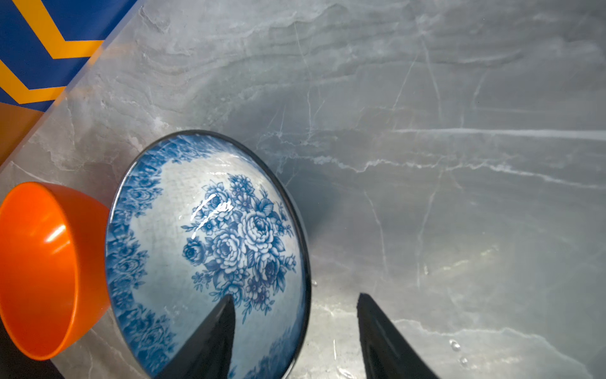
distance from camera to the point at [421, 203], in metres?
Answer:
0.116m
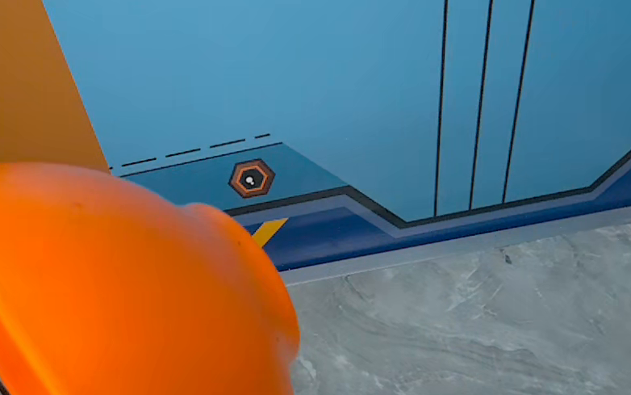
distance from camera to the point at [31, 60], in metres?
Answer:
0.436m
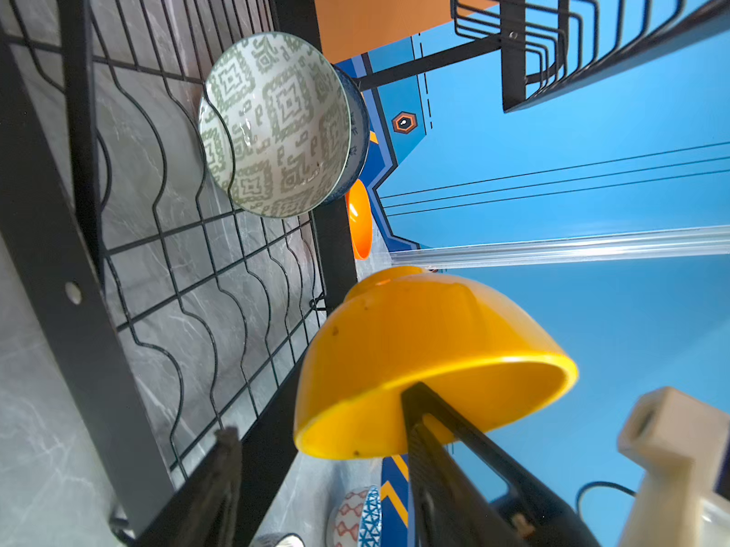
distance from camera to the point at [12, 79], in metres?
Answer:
0.078m
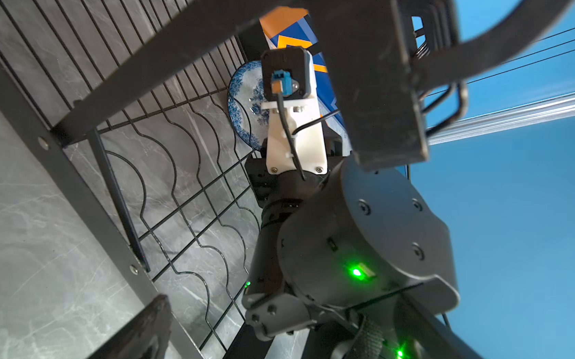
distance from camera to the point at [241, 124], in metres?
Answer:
0.338m
